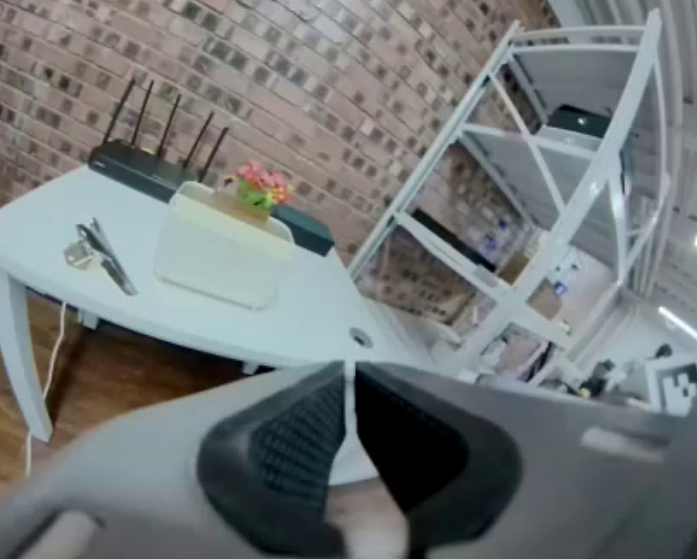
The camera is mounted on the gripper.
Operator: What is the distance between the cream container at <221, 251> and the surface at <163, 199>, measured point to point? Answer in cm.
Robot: They're about 30.9 centimeters apart.
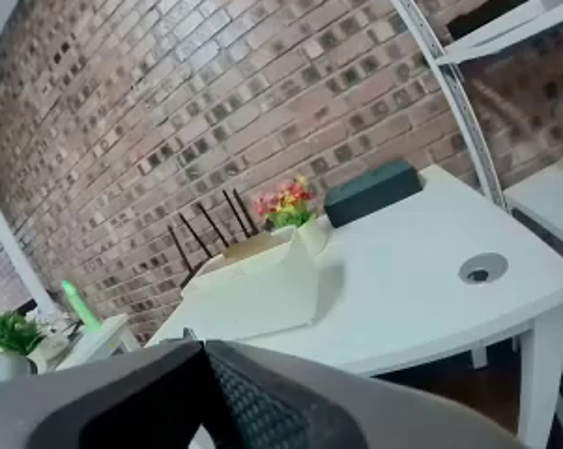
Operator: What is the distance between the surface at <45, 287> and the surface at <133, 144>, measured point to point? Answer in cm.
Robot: They're about 134.8 centimeters apart.
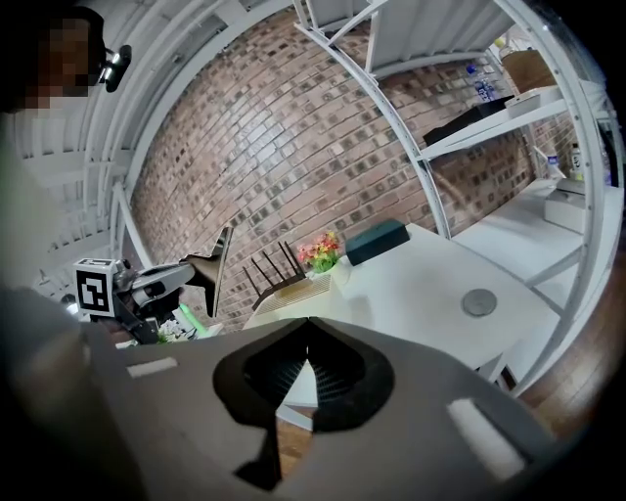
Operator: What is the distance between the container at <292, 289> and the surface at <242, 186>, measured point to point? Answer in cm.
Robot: They're about 63.8 centimeters apart.
